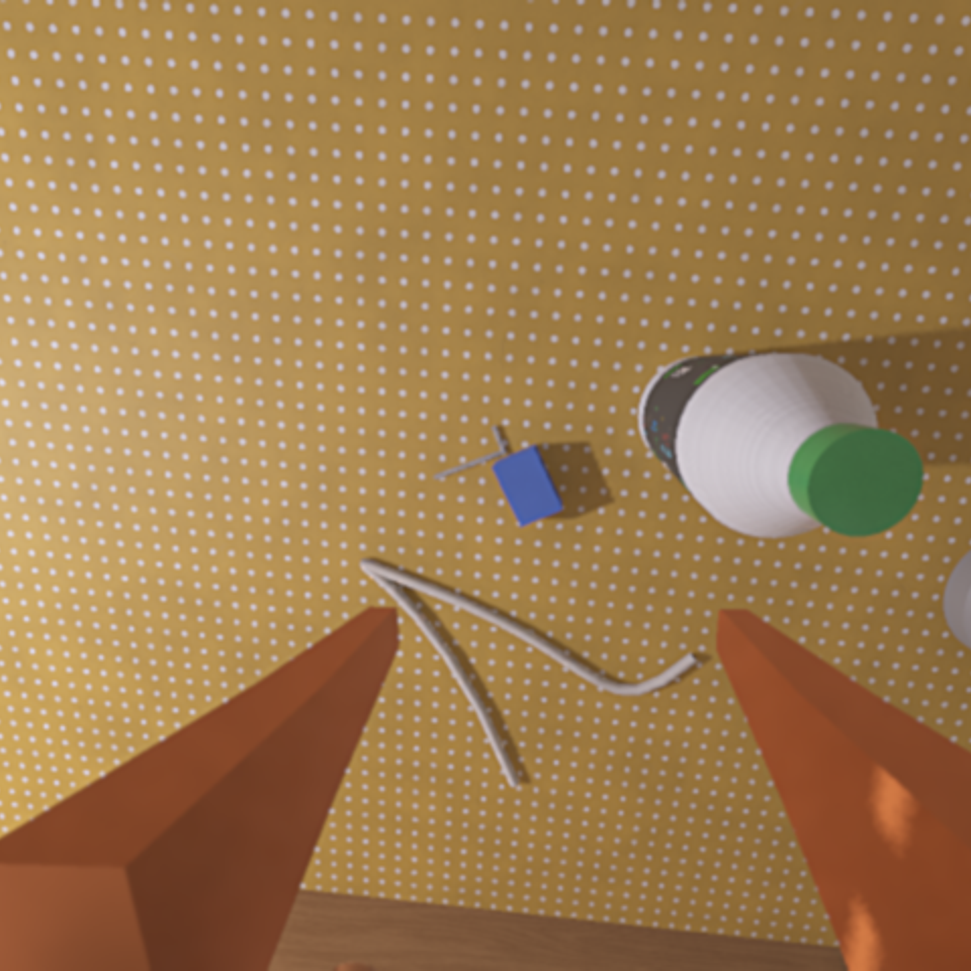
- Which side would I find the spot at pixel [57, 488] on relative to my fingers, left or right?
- Left
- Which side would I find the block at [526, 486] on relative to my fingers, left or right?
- Left
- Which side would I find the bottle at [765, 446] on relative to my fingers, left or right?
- Right
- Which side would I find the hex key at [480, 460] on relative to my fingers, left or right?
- Left
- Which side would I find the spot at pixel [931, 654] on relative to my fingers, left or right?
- Right
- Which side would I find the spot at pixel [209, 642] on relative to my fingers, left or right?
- Left
